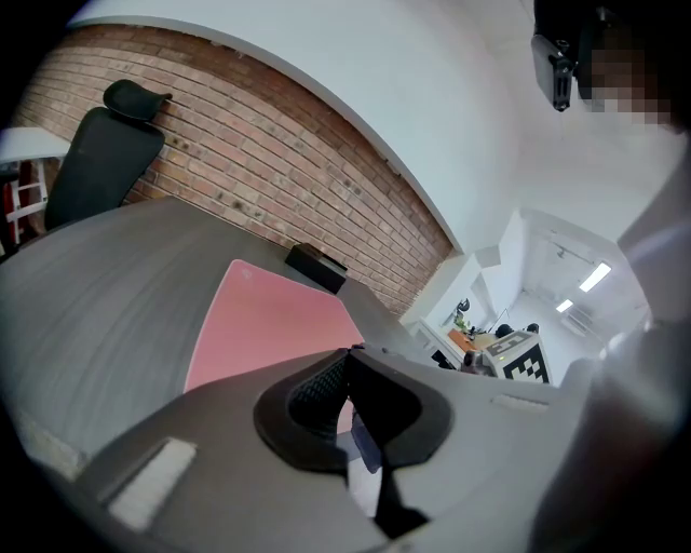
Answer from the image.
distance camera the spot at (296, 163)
62.0 centimeters
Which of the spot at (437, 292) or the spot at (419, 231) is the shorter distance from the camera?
The spot at (419, 231)
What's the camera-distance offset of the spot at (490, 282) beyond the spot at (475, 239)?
59.6 centimeters
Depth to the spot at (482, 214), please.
107.2 centimeters
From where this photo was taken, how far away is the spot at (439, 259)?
132.8 centimeters
